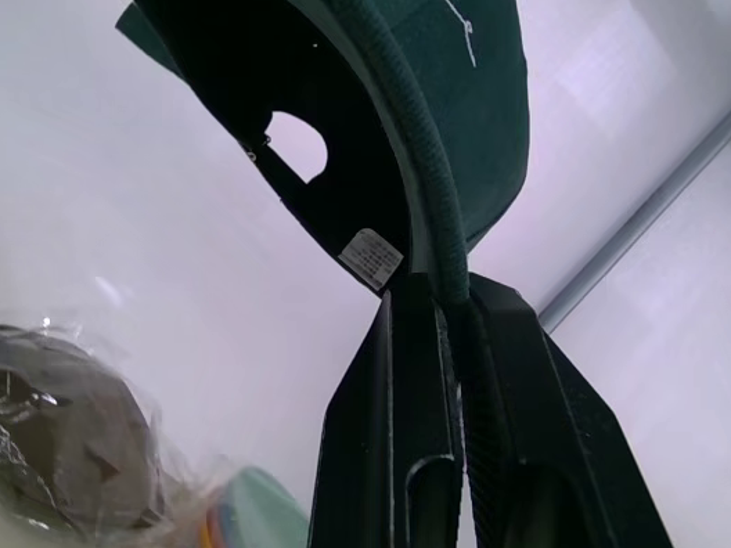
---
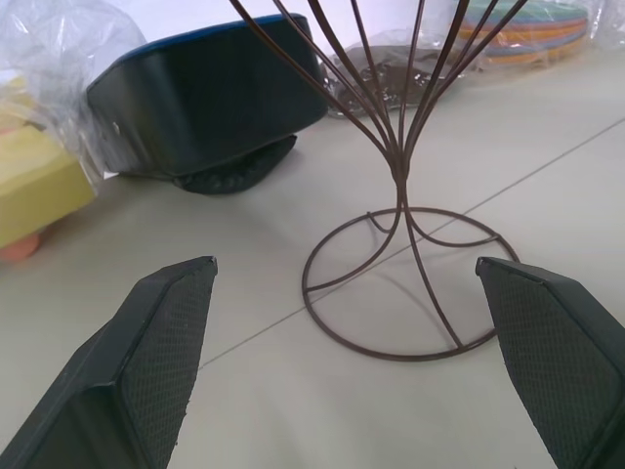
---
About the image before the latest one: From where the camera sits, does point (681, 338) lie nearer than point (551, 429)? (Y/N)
N.
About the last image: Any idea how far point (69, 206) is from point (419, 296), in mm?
325mm.
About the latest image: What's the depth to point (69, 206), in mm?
361mm.
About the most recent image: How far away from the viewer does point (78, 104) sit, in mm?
421mm.
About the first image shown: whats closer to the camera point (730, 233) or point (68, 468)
Point (68, 468).
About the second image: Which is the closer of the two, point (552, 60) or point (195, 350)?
Point (195, 350).
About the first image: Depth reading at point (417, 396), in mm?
68mm.
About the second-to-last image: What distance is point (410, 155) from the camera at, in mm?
82mm.
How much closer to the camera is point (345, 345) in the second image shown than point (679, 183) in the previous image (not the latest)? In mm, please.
584mm.
